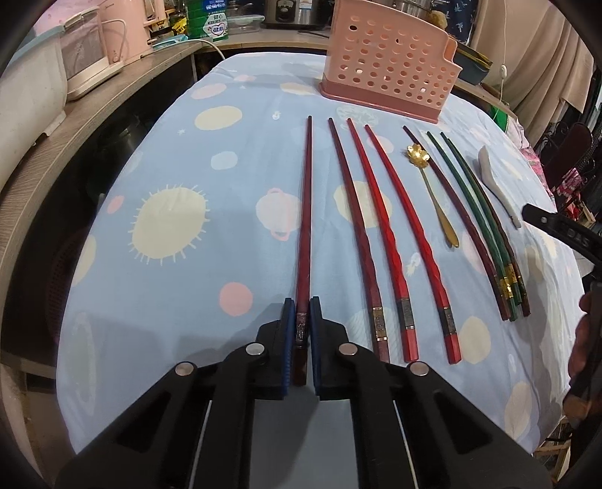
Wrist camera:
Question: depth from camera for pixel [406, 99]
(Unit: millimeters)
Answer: The range from the camera to pixel [406, 99] is 245 mm.

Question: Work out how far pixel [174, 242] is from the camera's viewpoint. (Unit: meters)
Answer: The range from the camera to pixel [174, 242] is 0.137 m.

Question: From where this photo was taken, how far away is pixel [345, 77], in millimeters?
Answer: From the lens, pixel [345, 77] is about 230 mm away.

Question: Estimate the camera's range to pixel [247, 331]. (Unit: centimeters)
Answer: In this image, the depth of pixel [247, 331] is roughly 11.6 cm.

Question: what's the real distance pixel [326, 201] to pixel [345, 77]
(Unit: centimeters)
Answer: Pixel [326, 201] and pixel [345, 77] are 19.1 cm apart.

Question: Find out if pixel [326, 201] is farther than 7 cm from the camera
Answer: Yep

